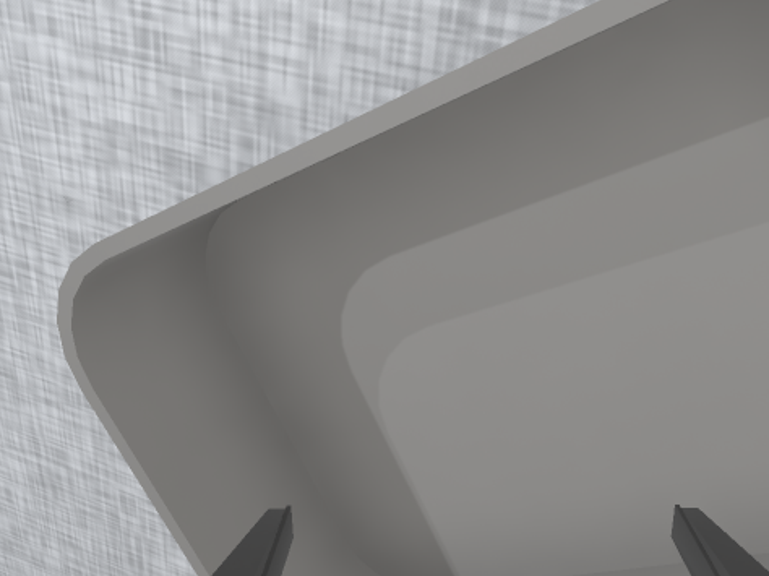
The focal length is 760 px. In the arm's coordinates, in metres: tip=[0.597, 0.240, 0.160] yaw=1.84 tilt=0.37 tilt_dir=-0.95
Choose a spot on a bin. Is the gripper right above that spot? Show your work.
Bin: pixel (578, 359)
Where the gripper would land: (569, 342)
Error right in the image ≈ 0.003 m
Error up in the image ≈ -0.006 m
Image right, in the arm's axes = (cos(yaw), sin(yaw)) = (cos(1.84), sin(1.84)) = (-0.266, 0.964)
Image up, in the arm's axes = (-sin(yaw), cos(yaw)) = (-0.964, -0.266)
Move = error right · image right + error up · image up = 0.003 · (-0.266, 0.964) + (-0.006) · (-0.964, -0.266) = (0.005, 0.004) m
Goal = tip + move = (0.597, 0.240) + (0.005, 0.004) = (0.602, 0.244) m
Distance to move = √(0.005² + 0.004²) = 0.006 m
Lined up (within 0.02 m)? 0.006 < 0.02, so yes
